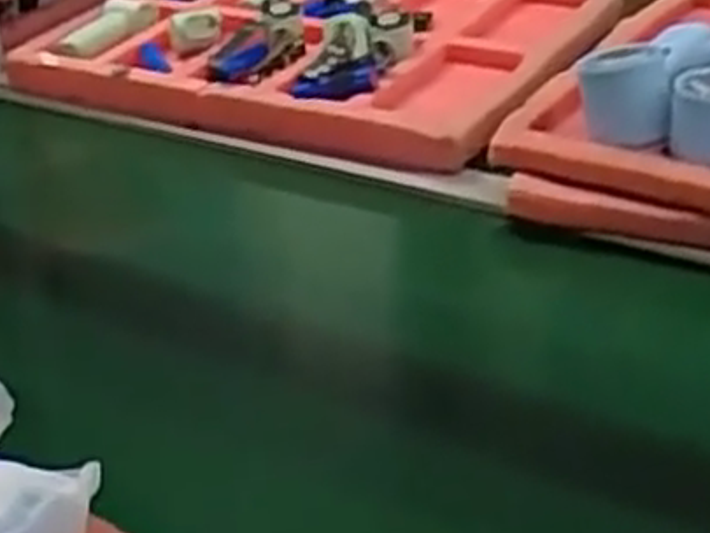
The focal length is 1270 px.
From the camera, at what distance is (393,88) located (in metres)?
0.968

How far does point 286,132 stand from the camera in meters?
0.956

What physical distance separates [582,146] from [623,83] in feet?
0.156

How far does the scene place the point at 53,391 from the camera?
76.5 cm

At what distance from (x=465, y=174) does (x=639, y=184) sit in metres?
0.142

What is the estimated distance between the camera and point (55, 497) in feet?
1.778

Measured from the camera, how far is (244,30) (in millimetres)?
1038

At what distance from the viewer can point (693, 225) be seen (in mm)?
782

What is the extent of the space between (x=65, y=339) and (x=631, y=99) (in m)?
0.383

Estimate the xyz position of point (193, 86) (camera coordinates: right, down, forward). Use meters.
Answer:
(-0.127, -0.142, 0.992)

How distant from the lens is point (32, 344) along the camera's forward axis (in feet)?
2.591

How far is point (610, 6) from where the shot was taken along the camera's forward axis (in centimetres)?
106.7

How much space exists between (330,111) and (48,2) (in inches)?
14.65

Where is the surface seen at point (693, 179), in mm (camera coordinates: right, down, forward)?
(193, -51, 775)

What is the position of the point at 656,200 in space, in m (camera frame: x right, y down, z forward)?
(0.175, -0.040, 0.787)

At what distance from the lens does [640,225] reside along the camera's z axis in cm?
79.8
